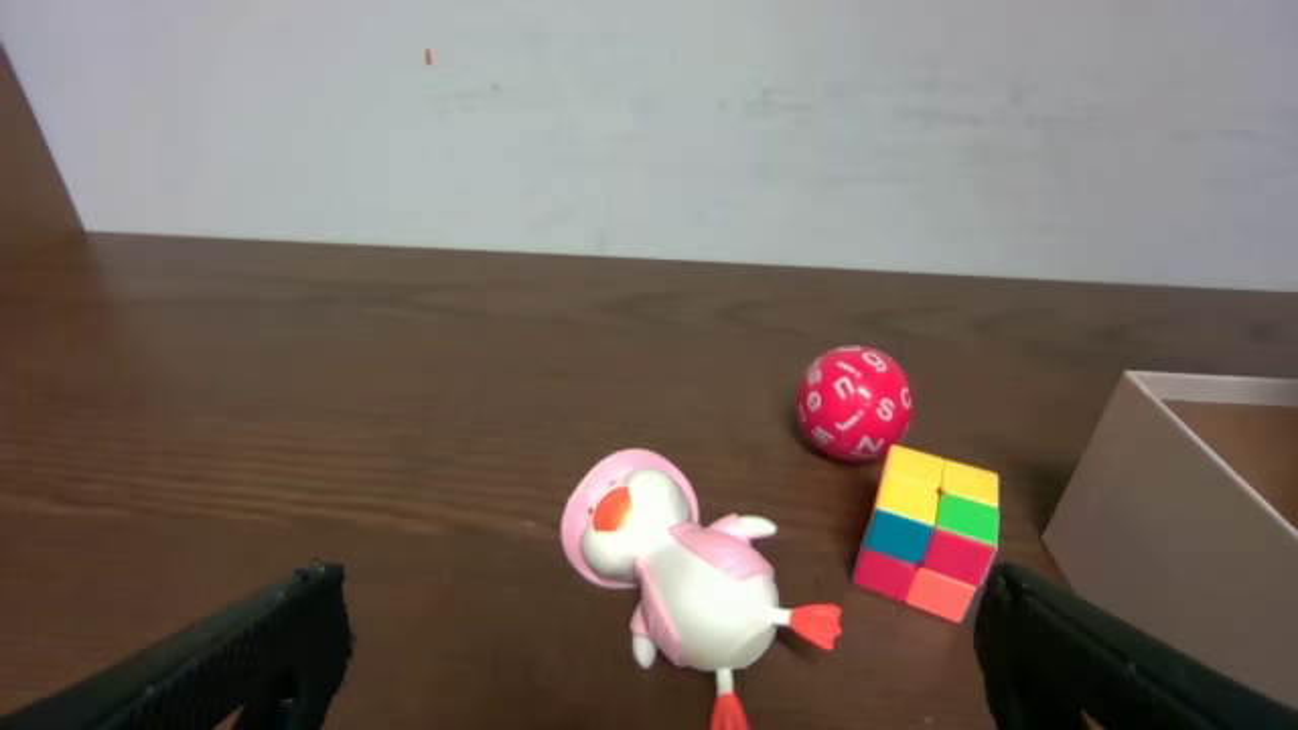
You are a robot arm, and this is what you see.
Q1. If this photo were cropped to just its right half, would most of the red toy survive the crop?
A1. yes

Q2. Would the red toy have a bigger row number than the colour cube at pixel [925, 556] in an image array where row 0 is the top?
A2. no

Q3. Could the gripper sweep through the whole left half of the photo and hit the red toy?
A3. no

